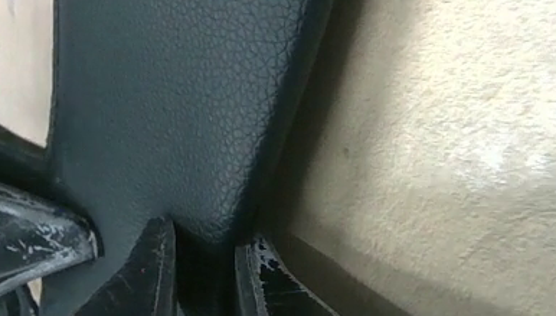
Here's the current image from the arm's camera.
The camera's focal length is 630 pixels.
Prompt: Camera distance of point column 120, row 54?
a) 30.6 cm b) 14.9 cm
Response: b) 14.9 cm

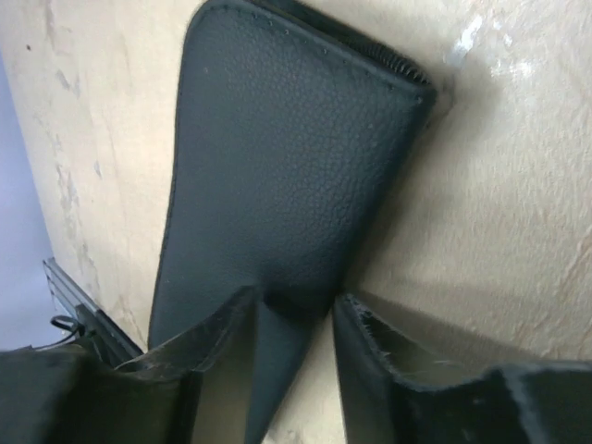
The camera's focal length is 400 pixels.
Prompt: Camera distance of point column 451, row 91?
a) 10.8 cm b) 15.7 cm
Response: a) 10.8 cm

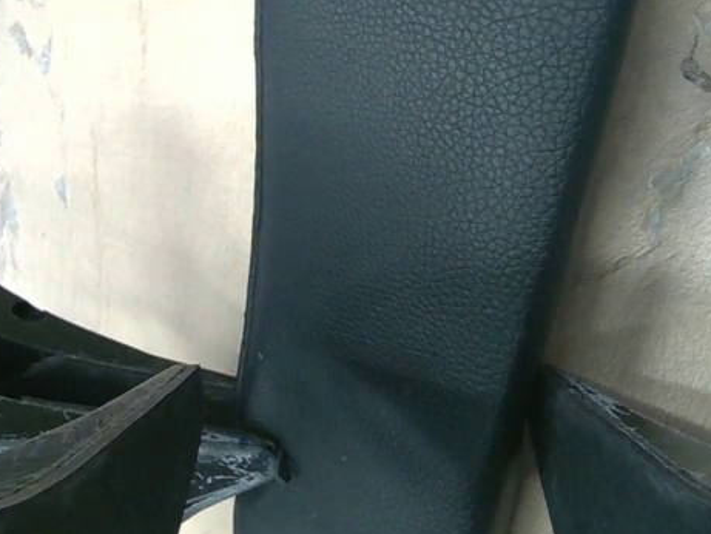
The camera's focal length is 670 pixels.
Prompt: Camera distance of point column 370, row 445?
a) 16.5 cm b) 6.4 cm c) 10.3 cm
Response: a) 16.5 cm

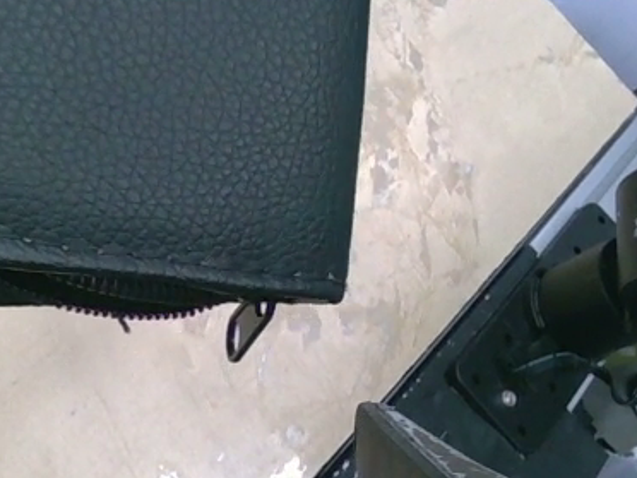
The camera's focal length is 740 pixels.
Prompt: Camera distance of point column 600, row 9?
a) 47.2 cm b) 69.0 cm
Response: b) 69.0 cm

